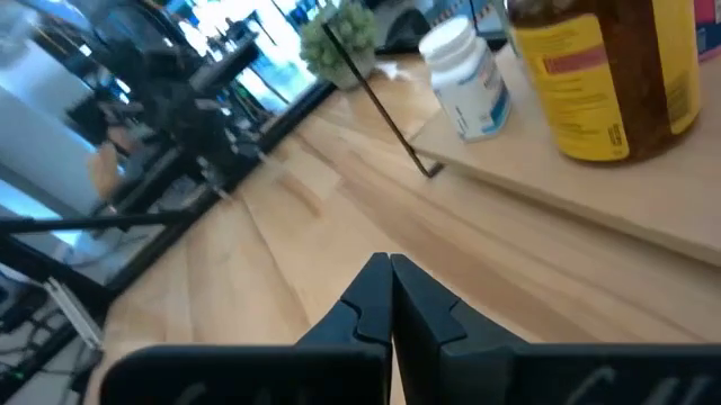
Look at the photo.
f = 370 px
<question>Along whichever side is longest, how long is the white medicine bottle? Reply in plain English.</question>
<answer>The estimated length of the white medicine bottle is 9.3 cm.</answer>
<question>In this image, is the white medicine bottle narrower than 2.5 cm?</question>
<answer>No</answer>
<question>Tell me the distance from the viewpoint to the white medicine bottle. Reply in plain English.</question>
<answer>In this image, the depth of the white medicine bottle is roughly 26.1 cm.</answer>
